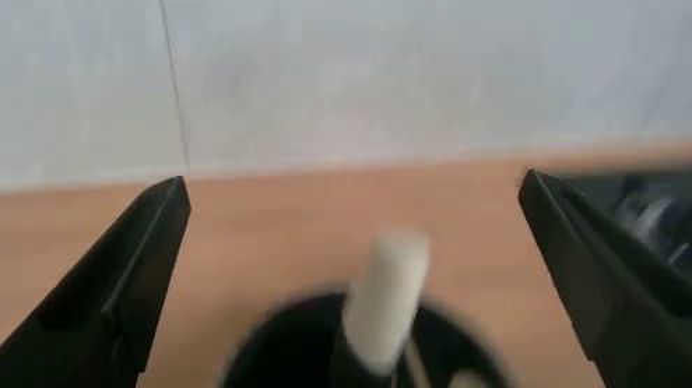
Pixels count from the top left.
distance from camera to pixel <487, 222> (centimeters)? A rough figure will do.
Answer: about 66 cm
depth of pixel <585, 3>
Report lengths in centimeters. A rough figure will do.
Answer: about 69 cm
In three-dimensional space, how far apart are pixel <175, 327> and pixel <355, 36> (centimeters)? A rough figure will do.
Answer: about 44 cm
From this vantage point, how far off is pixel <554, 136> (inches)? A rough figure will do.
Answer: about 33 in
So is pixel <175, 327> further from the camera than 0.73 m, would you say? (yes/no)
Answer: no
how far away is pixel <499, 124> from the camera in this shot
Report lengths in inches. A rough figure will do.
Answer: about 31 in
